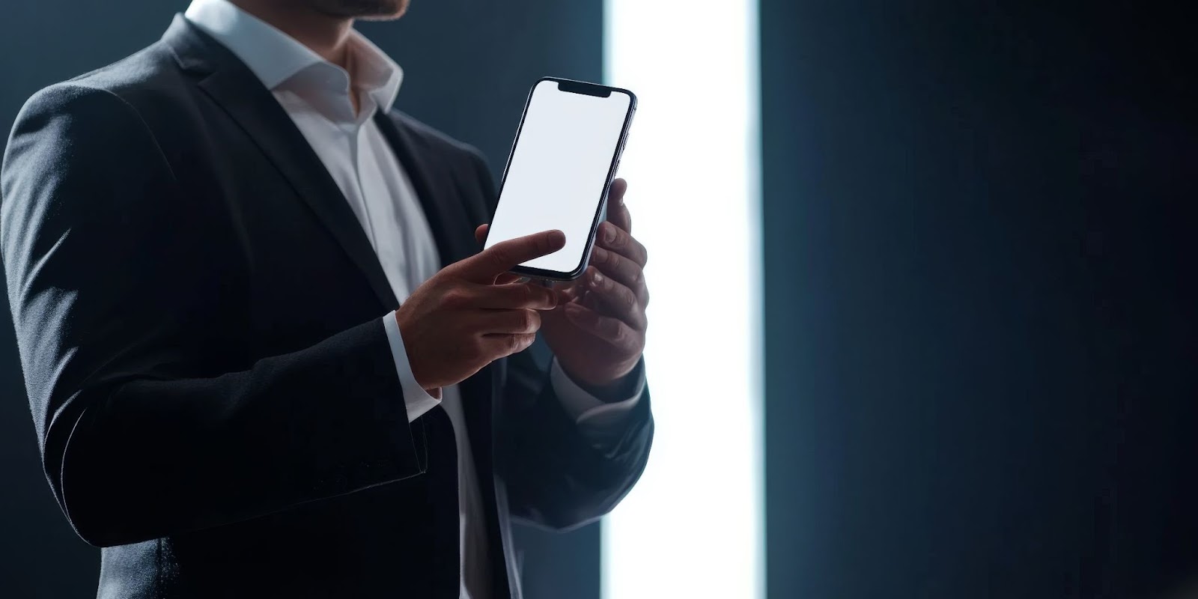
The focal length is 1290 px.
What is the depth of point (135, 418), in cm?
81.8
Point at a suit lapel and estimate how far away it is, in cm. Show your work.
Pixel: (278, 143)
Edge pixels: (177, 16), (398, 303)
Apparent size = sqrt((398 - 177)^2 + (303 - 16)^2) = 362 px
Real size ≈ 27.0 cm
Depth = focal length * real size / apparent size = 1290 * 27.0 / 362 = 96.2 cm
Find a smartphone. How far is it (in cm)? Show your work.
Pixel: (561, 171)
Edge pixels: (530, 275), (587, 84)
Apparent size = sqrt((587 - 530)^2 + (275 - 84)^2) = 199 px
Real size ≈ 15.1 cm
Depth = focal length * real size / apparent size = 1290 * 15.1 / 199 = 97.9 cm
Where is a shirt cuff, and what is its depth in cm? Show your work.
Pixel: (405, 373)
Edge pixels: (386, 315), (422, 415)
Apparent size = sqrt((422 - 386)^2 + (415 - 315)^2) = 106 px
Real size ≈ 7.0 cm
Depth = focal length * real size / apparent size = 1290 * 7.0 / 106 = 85.2 cm
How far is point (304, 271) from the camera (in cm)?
92.3
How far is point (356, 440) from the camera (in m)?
0.843
